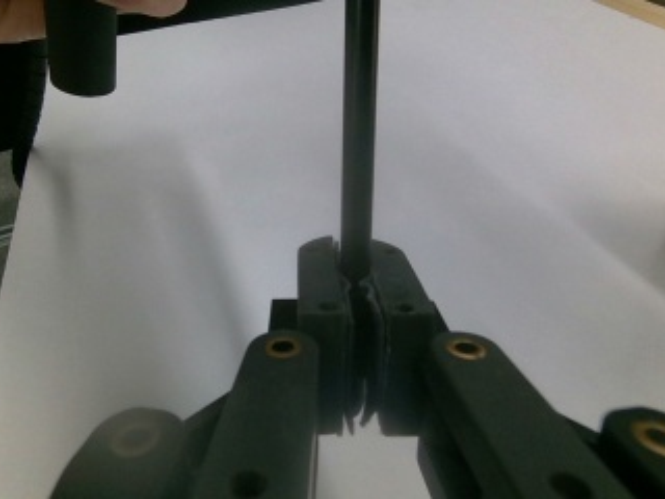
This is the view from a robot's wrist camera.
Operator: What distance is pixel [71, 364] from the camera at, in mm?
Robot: 182 mm.
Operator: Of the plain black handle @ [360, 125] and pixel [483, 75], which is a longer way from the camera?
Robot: Pixel [483, 75].
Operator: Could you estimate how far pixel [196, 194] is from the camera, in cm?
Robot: 25.9 cm.
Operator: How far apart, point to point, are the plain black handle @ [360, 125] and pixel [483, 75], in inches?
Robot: 11.5 in.
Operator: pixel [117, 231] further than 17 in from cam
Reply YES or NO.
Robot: NO.
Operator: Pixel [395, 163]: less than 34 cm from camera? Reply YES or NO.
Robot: YES.
